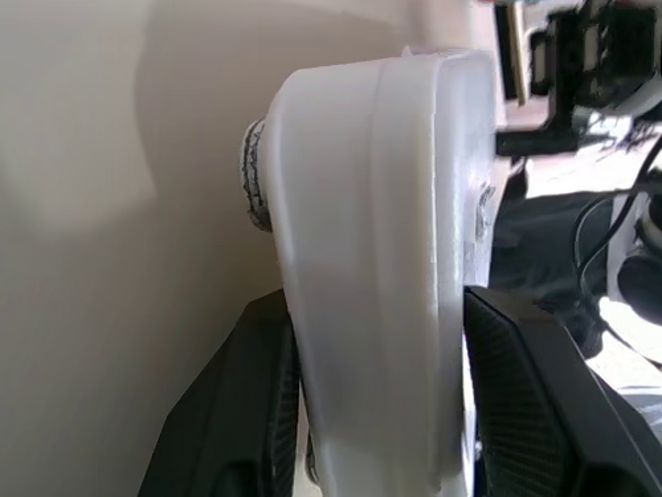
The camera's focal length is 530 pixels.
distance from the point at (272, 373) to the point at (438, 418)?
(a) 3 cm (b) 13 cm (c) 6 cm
a
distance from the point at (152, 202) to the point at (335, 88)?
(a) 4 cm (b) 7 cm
a
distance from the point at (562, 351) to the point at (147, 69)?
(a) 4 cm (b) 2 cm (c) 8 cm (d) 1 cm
c
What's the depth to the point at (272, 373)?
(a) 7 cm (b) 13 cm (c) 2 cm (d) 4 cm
a
